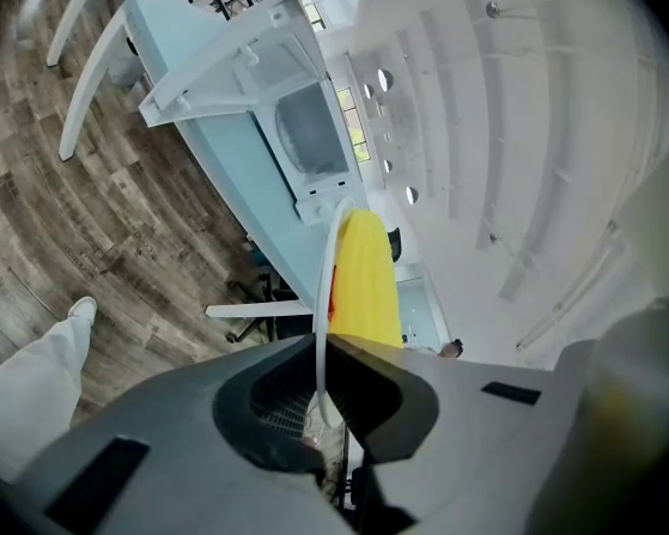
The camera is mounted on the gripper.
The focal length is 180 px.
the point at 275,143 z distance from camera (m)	0.45
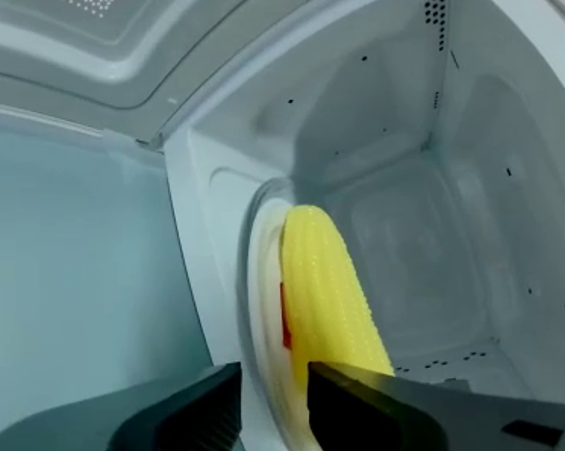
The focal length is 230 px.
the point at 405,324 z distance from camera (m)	0.26
